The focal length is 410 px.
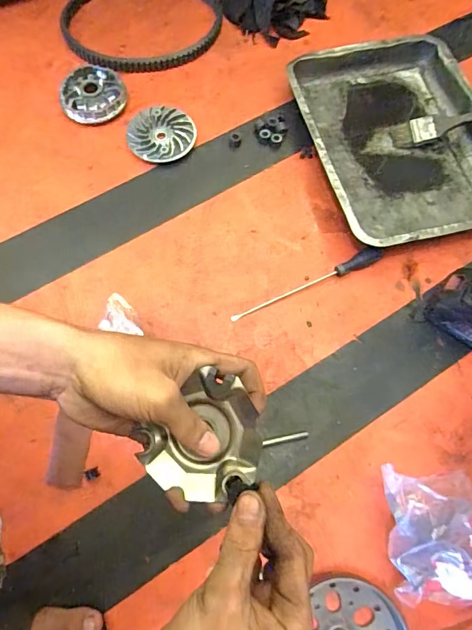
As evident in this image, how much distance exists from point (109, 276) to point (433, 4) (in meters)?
0.892

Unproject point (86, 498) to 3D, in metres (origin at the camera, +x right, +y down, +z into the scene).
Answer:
(-0.185, 0.227, 0.494)

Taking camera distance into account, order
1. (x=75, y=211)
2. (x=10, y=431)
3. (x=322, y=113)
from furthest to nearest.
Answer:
(x=322, y=113) > (x=75, y=211) > (x=10, y=431)

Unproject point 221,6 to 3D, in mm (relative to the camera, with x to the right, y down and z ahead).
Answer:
(-30, -599, 816)

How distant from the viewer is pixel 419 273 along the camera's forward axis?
0.644m

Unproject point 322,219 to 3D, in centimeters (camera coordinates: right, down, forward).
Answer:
(13.5, -15.1, 66.6)

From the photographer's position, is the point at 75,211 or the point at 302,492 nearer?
the point at 302,492

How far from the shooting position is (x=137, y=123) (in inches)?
27.47

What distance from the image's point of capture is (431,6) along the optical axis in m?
0.900

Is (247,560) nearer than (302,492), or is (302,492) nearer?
(247,560)

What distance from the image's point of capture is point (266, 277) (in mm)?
620

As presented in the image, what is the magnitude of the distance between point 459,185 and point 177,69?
0.531m

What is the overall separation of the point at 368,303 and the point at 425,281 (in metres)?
0.103

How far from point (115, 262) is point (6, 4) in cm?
62.3

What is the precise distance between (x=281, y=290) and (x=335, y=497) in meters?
0.286

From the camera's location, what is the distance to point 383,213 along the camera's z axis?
2.222ft

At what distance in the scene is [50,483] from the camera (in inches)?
19.62

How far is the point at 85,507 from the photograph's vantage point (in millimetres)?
490

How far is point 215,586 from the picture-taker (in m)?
0.229

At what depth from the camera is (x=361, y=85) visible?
77.9 cm

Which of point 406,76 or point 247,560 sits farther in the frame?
point 406,76

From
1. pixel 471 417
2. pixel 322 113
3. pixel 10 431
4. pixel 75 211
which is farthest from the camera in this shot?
pixel 322 113

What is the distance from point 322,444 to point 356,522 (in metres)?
0.098
